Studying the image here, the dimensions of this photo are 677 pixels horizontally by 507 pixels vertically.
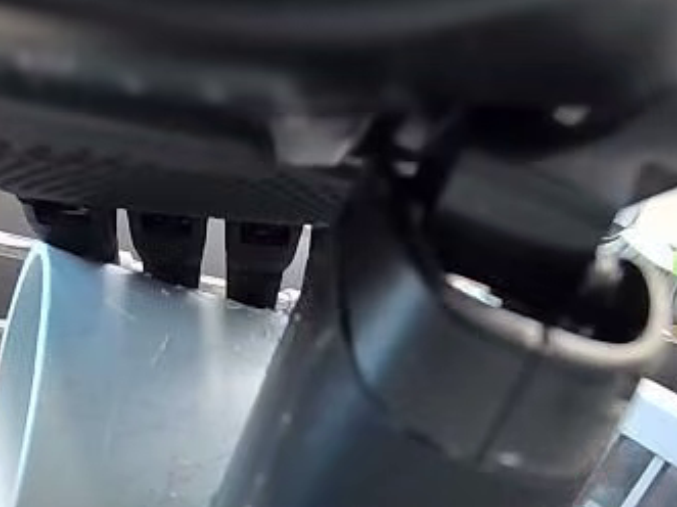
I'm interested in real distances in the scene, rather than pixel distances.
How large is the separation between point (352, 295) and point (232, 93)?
0.85 inches

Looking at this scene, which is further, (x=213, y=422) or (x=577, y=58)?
(x=213, y=422)

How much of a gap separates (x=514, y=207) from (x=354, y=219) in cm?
1.5

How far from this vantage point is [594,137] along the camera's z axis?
7.0cm

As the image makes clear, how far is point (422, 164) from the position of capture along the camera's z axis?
64 millimetres

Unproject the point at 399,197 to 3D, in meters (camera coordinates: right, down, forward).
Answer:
(0.006, -0.005, 0.063)

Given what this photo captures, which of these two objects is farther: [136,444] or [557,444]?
[136,444]

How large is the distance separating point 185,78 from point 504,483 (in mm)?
50

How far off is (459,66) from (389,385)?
1.16 inches

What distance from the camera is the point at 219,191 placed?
8.0 cm

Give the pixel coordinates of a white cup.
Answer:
(103, 442)

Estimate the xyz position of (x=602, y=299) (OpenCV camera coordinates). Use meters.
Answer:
(0.032, 0.006, 0.082)

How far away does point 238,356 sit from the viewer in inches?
4.46

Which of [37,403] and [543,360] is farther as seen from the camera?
[37,403]

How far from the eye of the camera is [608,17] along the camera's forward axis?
2.41 inches

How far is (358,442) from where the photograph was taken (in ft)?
0.197

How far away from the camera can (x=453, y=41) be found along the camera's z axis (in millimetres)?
59

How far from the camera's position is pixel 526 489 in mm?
65
